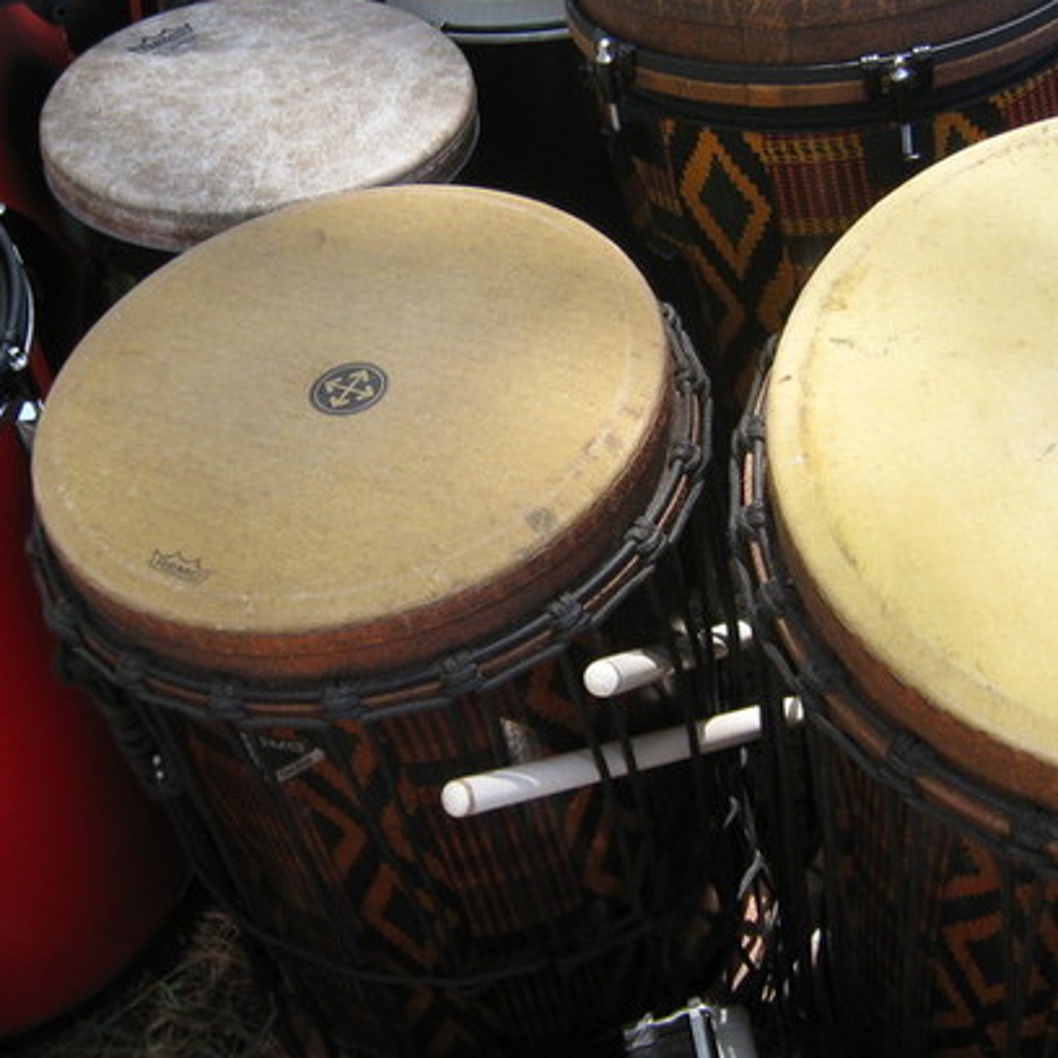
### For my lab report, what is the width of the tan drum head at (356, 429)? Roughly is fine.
1 ft.

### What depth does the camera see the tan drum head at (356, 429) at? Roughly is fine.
4 ft.

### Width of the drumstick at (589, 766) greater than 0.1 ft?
No.

